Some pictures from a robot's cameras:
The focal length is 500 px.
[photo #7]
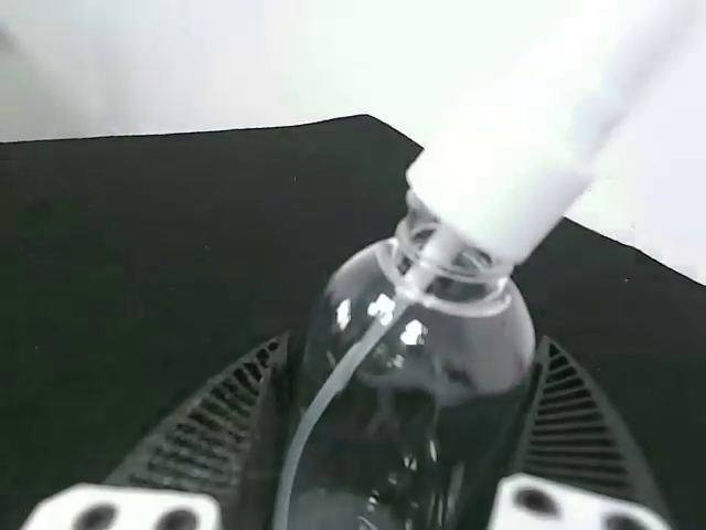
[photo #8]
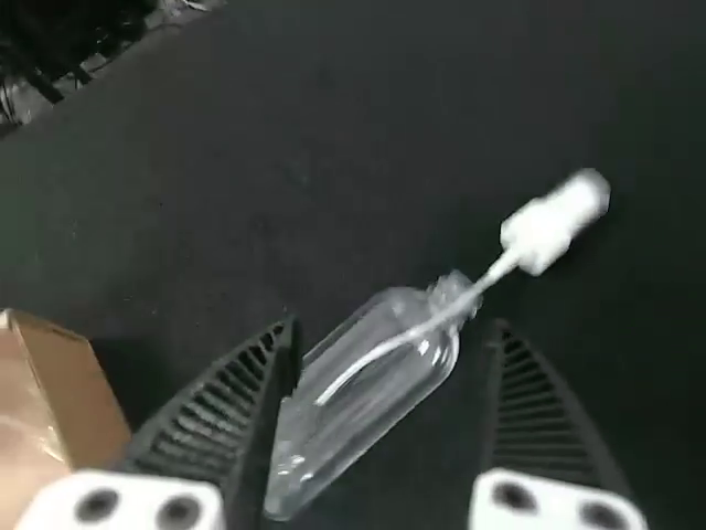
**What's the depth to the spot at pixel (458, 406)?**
Its depth is about 8.3 inches.

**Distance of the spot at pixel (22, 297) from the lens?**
Its depth is about 12.0 inches.

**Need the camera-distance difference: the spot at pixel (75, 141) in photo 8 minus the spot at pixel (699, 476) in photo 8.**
Looks like 6.3 inches.

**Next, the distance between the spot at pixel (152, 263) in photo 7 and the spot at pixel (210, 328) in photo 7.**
Somewhere around 2.0 inches.

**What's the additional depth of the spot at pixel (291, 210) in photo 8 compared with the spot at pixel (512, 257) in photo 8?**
About 1.9 inches.

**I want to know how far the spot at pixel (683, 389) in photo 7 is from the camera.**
Maybe 8.2 inches.

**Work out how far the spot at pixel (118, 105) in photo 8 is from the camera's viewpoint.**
Somewhere near 13.2 inches.

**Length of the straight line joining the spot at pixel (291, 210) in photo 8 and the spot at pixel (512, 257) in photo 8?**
About 4.5 inches, straight-line.

